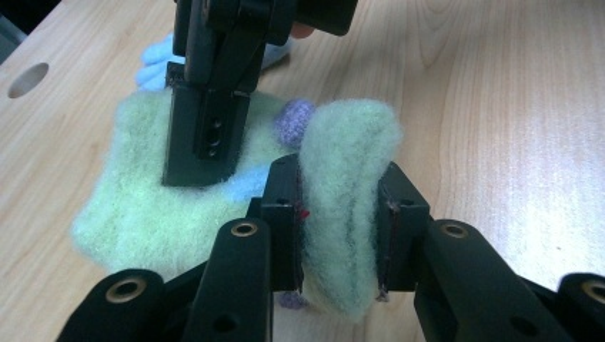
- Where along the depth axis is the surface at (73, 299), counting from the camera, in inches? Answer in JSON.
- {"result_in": 6}
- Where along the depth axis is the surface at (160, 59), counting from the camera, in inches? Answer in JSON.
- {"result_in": 9}
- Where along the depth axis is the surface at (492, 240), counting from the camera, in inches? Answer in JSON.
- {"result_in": 5}
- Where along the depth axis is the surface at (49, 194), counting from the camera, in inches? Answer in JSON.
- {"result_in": 8}
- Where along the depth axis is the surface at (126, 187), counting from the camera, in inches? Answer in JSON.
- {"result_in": 4}
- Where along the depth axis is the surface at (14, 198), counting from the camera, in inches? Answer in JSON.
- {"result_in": 9}
